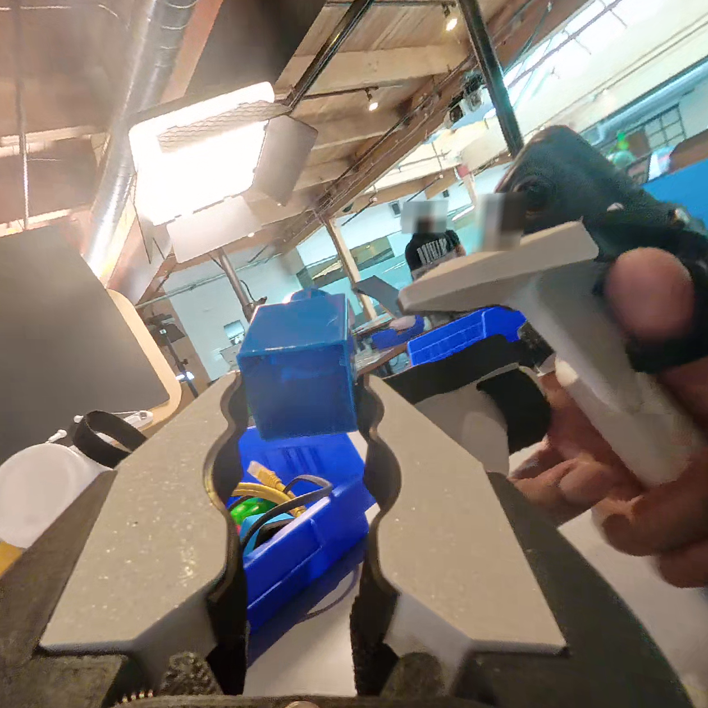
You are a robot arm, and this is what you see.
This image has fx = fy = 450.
I'd like to know the distance between the round cap at 309,296 and the grey table at 673,617. Tell me briefly.
About 0.193 meters apart.
How far is the surface at 42,160 from me, looking through this camera? Tell me briefly.
Depth: 3.979 meters.
Which is closer: the grey table at 673,617, the surface at 99,199? Answer in a sentence.
It looks like the grey table at 673,617 is nearer.
What is the depth value of the round cap at 309,296? Tell me briefly.
Maybe 0.161 meters.
Assess if the surface at 580,272 is at a larger distance from the camera than the surface at 46,330. (yes/no)
No
